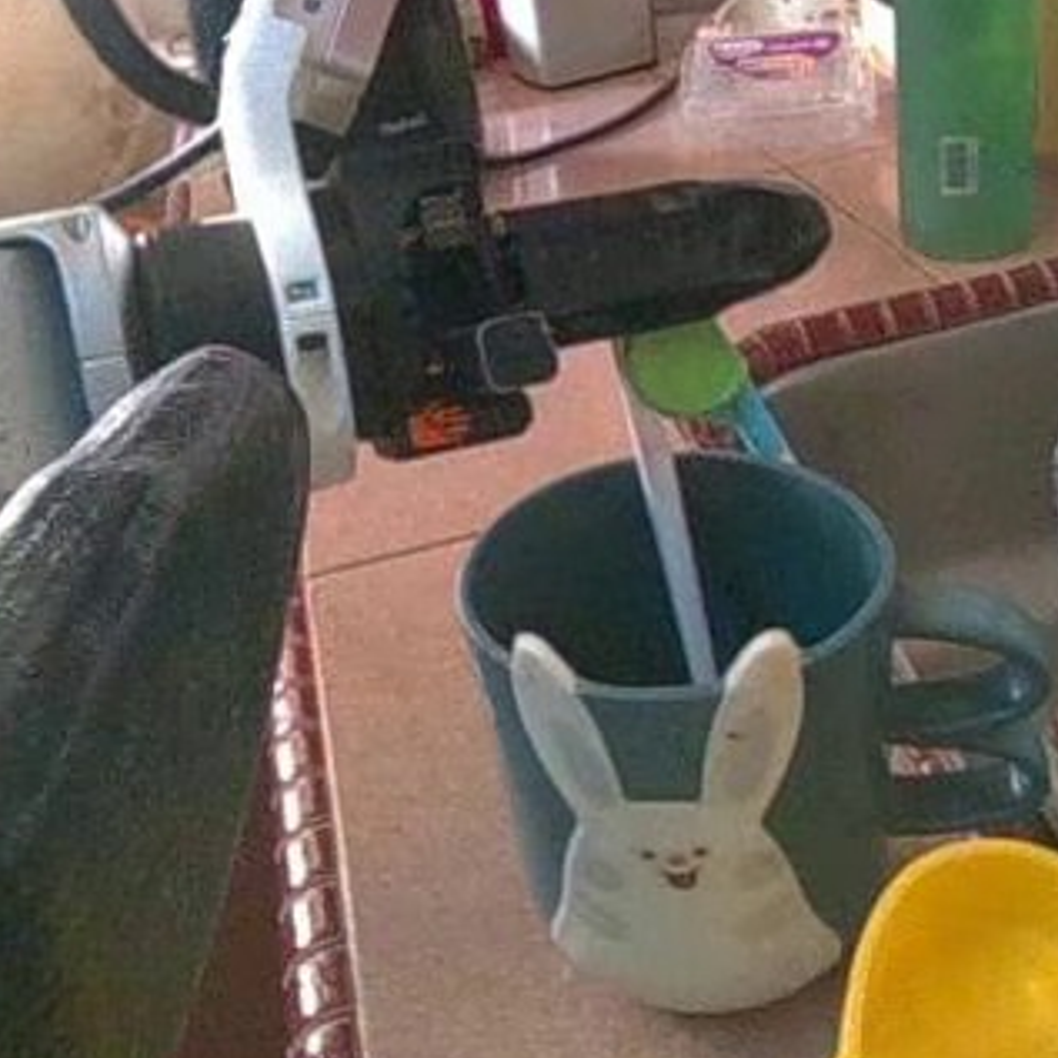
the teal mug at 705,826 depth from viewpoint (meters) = 0.237
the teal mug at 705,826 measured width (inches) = 4.1
